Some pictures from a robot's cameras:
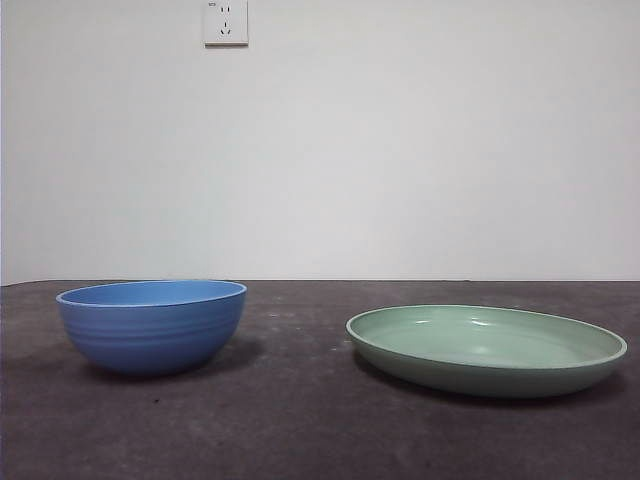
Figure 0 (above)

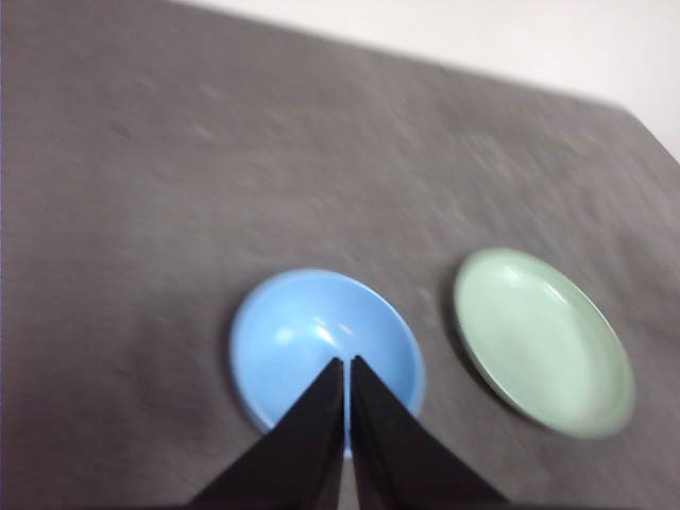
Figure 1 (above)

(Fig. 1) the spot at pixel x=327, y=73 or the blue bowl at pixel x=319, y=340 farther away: the spot at pixel x=327, y=73
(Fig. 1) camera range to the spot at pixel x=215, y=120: 51.2 cm
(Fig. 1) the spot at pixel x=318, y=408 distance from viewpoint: 9.4 cm
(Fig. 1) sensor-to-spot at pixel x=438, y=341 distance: 44.7 cm
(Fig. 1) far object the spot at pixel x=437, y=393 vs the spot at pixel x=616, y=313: the spot at pixel x=616, y=313
